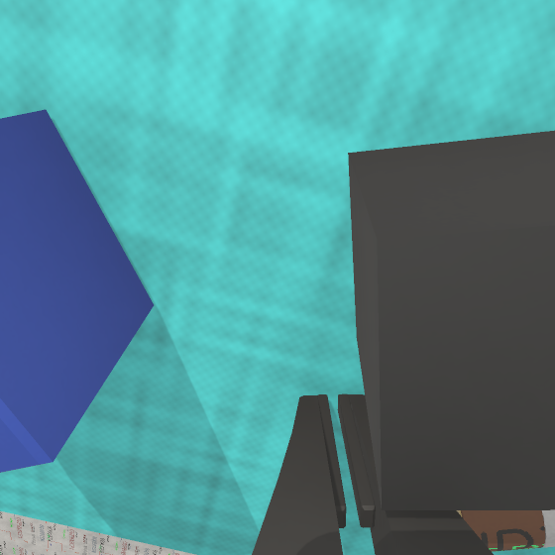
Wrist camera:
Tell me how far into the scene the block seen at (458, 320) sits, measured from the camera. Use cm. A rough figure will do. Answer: Maybe 4 cm.
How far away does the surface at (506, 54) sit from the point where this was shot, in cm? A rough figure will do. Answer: The camera is 7 cm from the surface at (506, 54).
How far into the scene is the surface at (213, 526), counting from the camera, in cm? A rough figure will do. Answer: Around 13 cm.
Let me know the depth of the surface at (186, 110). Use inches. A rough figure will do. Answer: It's about 3 in away.
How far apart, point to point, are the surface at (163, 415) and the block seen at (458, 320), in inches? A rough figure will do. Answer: Around 3 in.
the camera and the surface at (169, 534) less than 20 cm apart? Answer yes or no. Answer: yes
